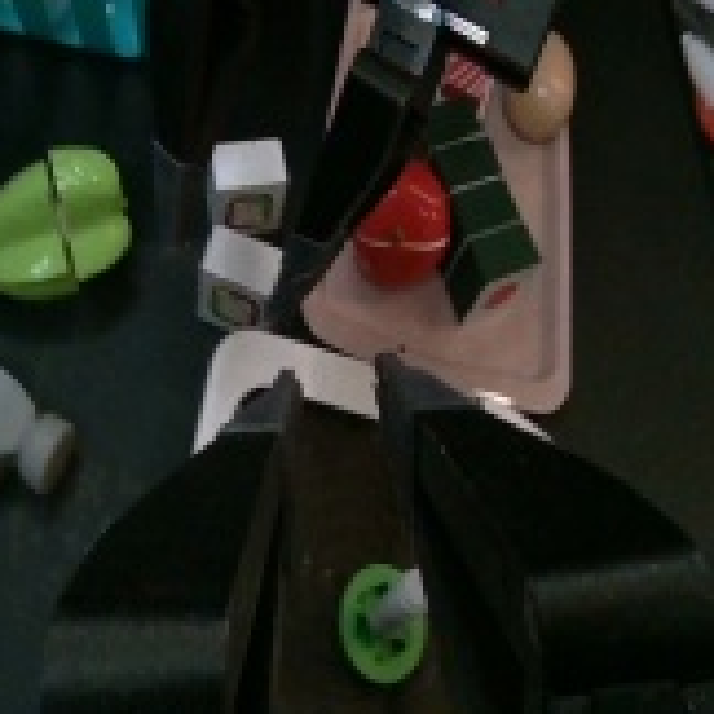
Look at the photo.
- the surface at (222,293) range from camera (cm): 33
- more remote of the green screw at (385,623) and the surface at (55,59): surface at (55,59)
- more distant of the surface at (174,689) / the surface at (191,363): surface at (191,363)
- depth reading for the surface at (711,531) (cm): 38
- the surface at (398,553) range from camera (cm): 30
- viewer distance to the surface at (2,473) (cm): 30
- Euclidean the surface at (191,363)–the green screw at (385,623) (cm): 14
